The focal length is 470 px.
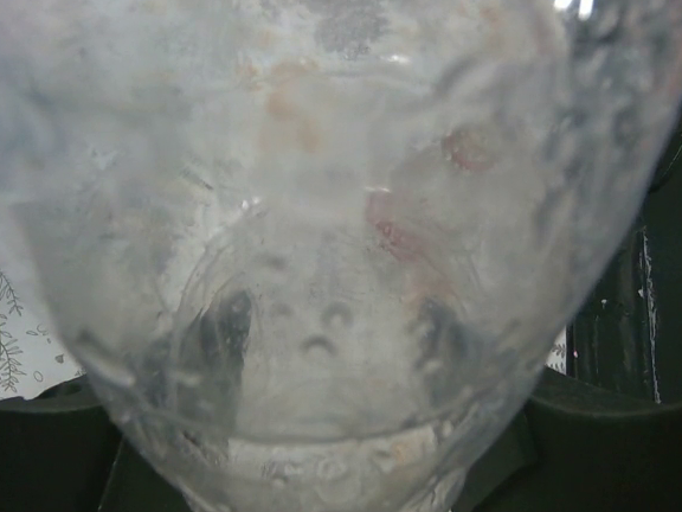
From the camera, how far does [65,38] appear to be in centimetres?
36.4

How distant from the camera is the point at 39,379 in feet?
0.933

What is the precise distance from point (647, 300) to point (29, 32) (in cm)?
53.8

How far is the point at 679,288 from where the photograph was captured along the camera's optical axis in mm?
373

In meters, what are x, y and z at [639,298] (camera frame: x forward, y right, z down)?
(0.368, 0.238, 0.033)

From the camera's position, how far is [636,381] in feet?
1.131

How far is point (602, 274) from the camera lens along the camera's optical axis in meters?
0.372

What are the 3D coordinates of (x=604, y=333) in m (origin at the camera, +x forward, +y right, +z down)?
(0.354, 0.201, 0.059)

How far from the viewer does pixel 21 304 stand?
29.6 cm

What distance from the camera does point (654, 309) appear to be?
0.363m

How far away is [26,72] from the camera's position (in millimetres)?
364

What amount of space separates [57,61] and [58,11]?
0.136 feet

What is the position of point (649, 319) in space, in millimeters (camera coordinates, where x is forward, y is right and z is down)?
(361, 241, 49)

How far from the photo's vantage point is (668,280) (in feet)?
1.228
